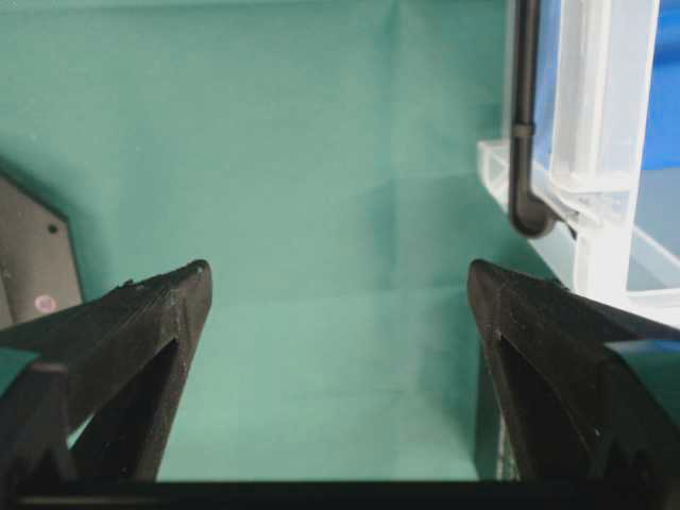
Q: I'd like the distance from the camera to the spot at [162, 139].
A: 369 millimeters
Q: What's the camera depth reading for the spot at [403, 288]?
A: 415 millimeters
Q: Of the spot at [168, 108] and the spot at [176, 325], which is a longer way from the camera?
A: the spot at [168, 108]
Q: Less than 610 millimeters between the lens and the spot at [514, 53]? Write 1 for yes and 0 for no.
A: 1
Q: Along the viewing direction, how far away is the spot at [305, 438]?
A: 452 millimeters
